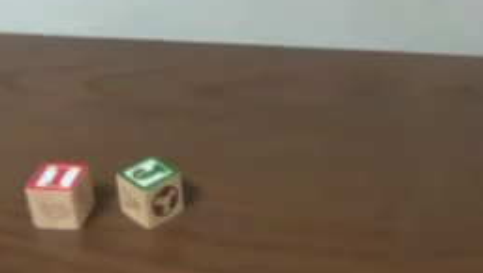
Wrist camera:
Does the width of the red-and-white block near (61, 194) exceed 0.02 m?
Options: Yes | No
Yes
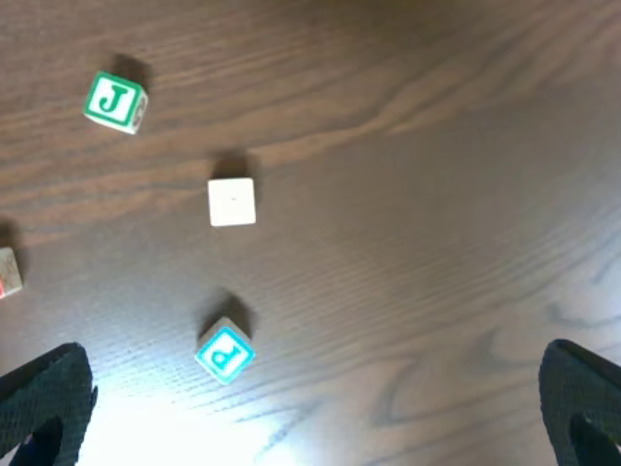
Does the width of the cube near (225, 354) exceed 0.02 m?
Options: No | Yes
Yes
